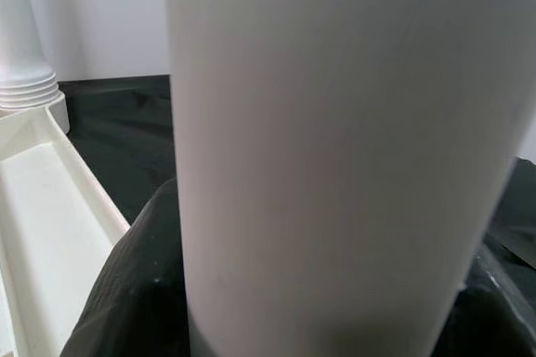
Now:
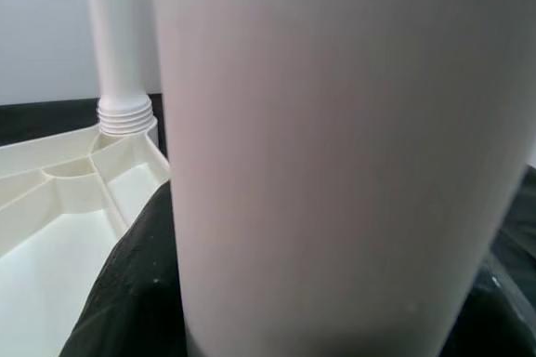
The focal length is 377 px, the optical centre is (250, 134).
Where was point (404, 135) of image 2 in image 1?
out of view
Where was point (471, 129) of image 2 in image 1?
out of view
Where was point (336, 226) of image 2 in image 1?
out of view
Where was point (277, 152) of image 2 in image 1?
out of view
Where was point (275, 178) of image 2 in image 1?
out of view
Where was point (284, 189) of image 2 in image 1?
out of view
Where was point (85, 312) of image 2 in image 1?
on the gripper
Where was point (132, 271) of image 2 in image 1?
on the gripper
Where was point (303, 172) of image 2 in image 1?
out of view
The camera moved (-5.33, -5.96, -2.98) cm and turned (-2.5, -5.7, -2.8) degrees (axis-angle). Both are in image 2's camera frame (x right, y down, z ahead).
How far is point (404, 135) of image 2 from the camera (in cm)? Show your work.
Match in image 1: out of view, so can't triangulate
Depth by eye ~ 5.1 cm
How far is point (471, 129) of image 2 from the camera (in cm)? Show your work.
Match in image 1: out of view, so can't triangulate
Depth by eye ~ 5.2 cm
